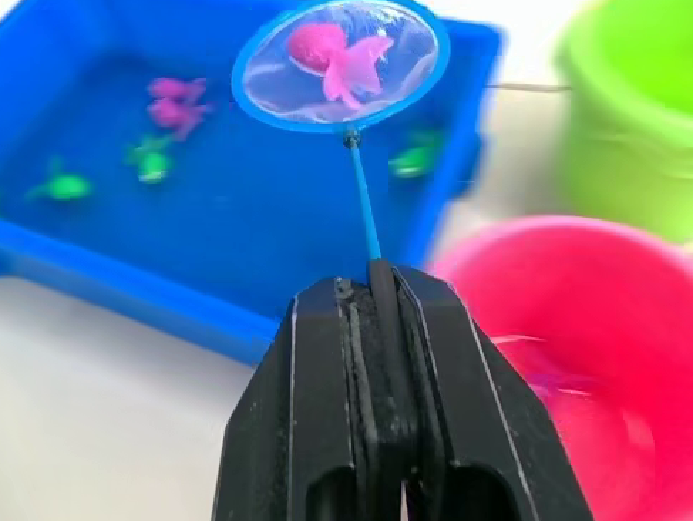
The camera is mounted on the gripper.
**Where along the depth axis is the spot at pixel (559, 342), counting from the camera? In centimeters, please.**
I'd estimate 24.1 cm.

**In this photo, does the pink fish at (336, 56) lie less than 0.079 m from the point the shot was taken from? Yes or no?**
no

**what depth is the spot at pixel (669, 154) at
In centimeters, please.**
It's roughly 22.7 cm from the lens.

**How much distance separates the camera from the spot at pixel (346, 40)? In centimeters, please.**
Close to 19.8 cm.

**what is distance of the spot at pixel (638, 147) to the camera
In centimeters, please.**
It's 23.3 cm away.

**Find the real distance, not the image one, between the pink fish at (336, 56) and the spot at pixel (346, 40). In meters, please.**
About 0.007 m.

